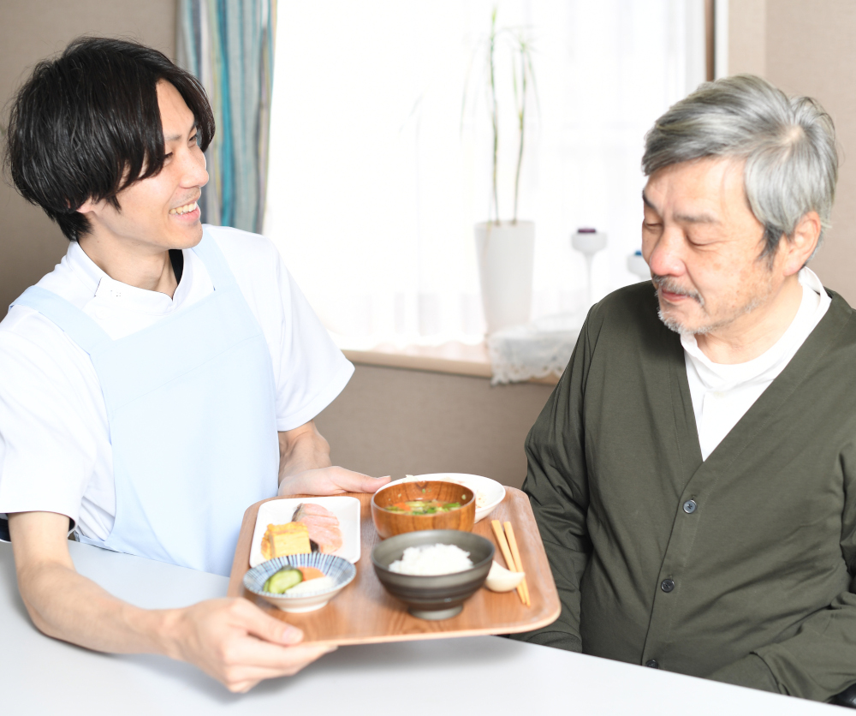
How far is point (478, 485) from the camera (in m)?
1.359
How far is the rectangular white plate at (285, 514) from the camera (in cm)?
134.1
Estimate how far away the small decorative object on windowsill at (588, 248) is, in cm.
321.9
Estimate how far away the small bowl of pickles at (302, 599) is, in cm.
106.4
